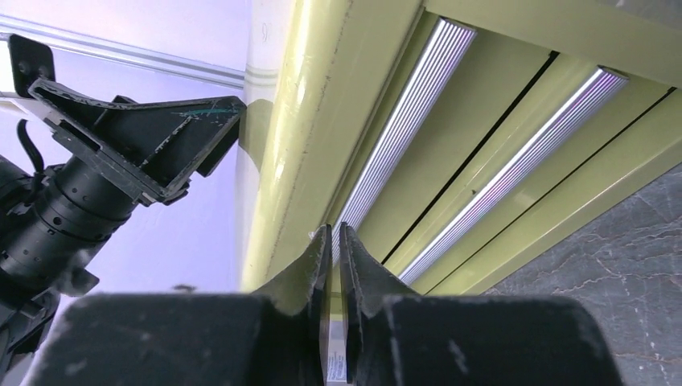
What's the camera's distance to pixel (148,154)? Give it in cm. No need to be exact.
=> 23
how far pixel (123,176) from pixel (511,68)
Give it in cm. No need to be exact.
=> 24
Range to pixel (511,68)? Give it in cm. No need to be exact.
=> 12
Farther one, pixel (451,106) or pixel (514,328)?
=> pixel (451,106)
